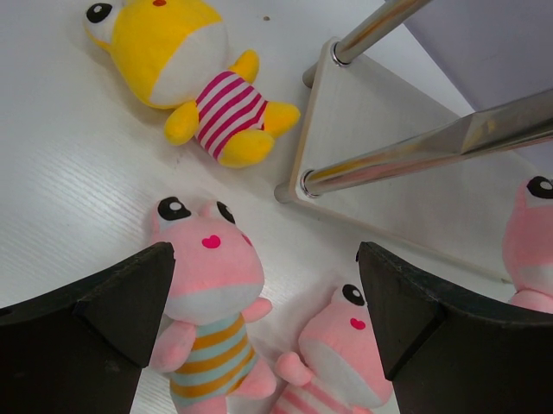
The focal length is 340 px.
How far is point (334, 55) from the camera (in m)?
0.375
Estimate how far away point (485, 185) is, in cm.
48.2
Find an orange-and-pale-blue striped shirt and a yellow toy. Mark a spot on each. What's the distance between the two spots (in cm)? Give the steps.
Orange-and-pale-blue striped shirt: at (223, 357), depth: about 28.5 cm
Yellow toy: at (166, 45), depth: about 28.0 cm
Offset across the image: about 26.7 cm
Depth offset = 28.5 - 28.0 = 0.5 cm
Total distance = sqrt(offset across the image^2 + depth offset^2) = sqrt(26.7^2 + 0.5^2) = 26.7 cm
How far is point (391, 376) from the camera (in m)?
0.110
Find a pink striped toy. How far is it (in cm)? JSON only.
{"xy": [339, 379], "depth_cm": 33.2}
